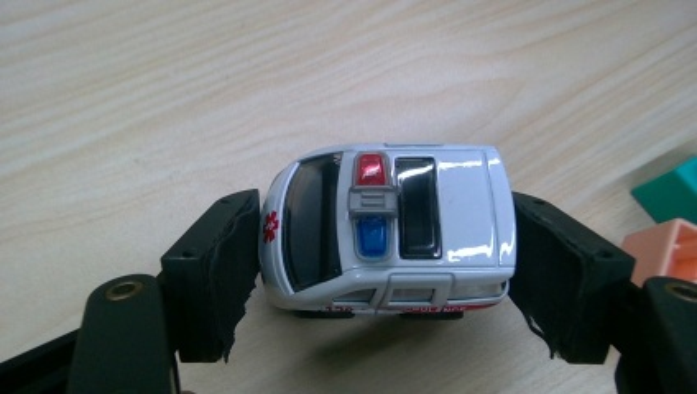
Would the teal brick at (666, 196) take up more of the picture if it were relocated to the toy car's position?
yes

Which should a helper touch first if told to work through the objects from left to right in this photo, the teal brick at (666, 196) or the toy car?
the toy car

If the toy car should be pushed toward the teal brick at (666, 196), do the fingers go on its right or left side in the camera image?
left

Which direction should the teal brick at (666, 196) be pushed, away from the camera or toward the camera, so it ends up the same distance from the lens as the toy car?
toward the camera

